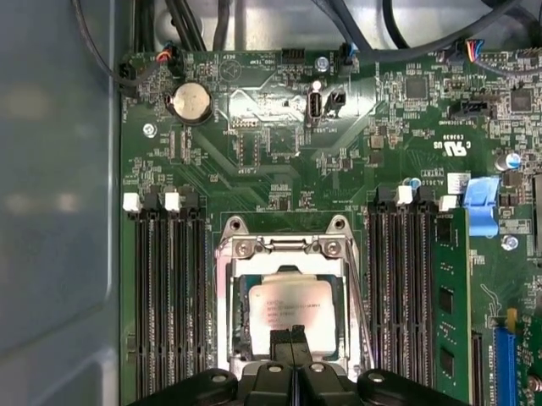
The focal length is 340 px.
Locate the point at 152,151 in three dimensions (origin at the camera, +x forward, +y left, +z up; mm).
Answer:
(183, 63, 30)

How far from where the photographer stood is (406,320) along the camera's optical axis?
0.18m

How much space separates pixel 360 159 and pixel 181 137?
9.8 cm

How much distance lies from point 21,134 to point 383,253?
166mm

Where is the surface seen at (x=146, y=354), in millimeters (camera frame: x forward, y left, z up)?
(177, 65, -79)

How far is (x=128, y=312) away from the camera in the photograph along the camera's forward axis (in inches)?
6.99

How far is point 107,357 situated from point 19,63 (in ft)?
0.46

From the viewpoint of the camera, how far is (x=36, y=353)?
0.12 meters

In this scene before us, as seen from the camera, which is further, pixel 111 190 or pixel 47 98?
pixel 111 190

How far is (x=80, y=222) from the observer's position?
0.488ft

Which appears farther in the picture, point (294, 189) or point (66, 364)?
point (294, 189)

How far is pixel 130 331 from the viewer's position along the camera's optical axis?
0.581 feet

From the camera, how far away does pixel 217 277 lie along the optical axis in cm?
17.8

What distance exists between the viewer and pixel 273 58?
18.4cm

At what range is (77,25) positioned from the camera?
148 mm

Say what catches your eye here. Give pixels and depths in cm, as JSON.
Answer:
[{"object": "thin steel cover", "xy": [283, 247], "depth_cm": 17.4}, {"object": "cpu", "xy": [283, 309], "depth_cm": 17.1}]

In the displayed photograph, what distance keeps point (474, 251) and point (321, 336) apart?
95 mm

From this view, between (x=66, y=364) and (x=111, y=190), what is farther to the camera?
(x=111, y=190)
